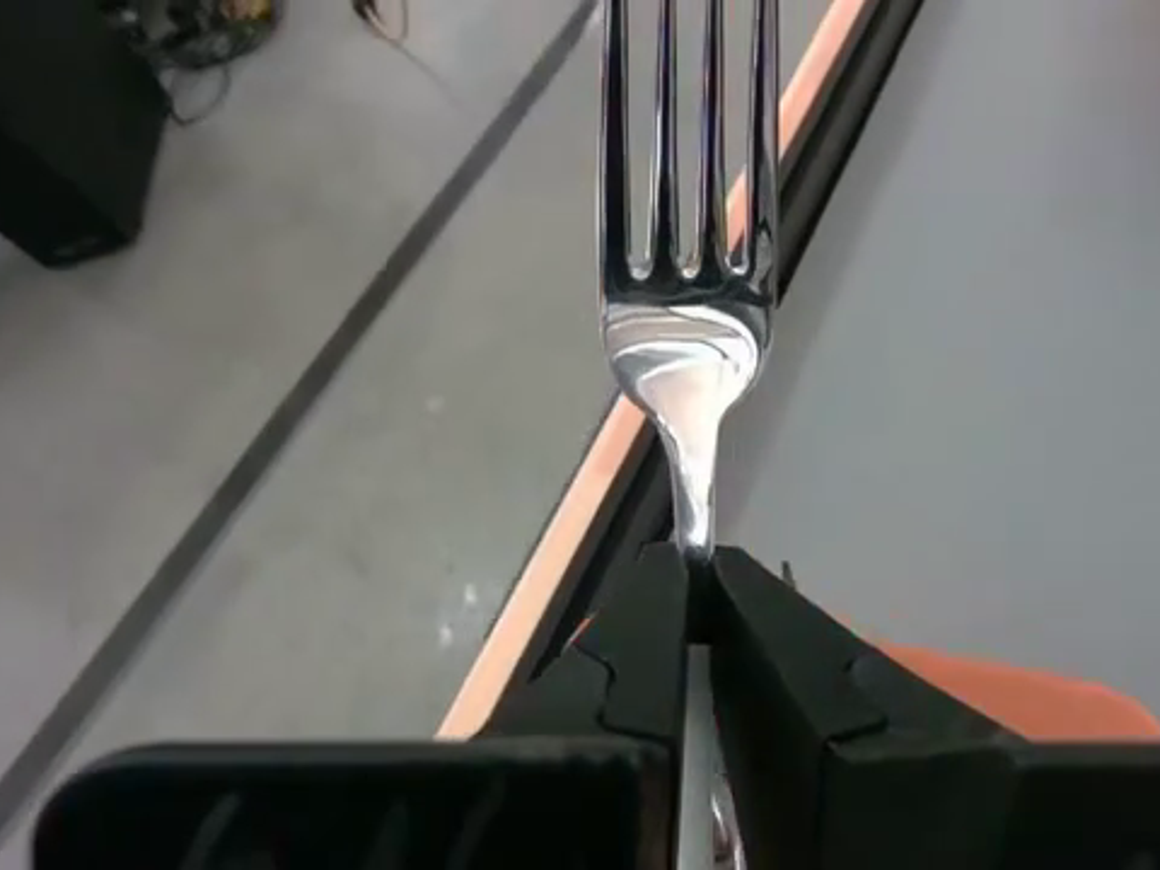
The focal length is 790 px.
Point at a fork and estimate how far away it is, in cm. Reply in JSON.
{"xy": [685, 305], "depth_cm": 10.8}
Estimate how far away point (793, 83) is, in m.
0.335
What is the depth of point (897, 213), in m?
0.296
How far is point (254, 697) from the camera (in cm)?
122.3
